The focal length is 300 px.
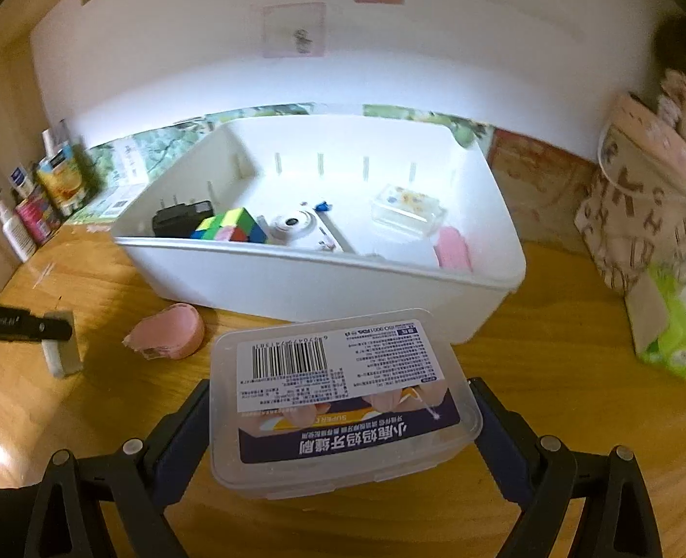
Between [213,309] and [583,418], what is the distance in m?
0.334

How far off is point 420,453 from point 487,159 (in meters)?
0.360

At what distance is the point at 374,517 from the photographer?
0.139m

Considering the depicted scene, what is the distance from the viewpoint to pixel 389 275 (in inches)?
6.49

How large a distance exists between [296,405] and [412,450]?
3.9 cm

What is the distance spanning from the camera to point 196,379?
0.203m

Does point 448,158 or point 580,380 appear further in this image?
point 448,158

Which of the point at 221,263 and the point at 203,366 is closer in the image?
the point at 221,263

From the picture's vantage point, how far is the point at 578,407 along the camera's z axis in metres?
0.175

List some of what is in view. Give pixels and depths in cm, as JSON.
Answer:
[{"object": "bin", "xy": [319, 283], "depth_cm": 18.4}, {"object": "translucent lidded plastic box", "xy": [338, 405], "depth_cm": 8.8}]

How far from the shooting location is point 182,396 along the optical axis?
19.3 cm

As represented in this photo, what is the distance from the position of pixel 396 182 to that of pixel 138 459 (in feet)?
1.248

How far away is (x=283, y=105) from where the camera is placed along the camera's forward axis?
32.4 centimetres

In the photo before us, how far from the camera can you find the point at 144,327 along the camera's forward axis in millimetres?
215

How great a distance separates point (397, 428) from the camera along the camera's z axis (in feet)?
0.271

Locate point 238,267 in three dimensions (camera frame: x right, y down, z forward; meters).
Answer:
(-0.068, -0.008, 0.186)

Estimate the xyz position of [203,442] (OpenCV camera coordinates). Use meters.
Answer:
(-0.048, 0.056, 0.084)

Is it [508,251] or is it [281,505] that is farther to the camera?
[508,251]
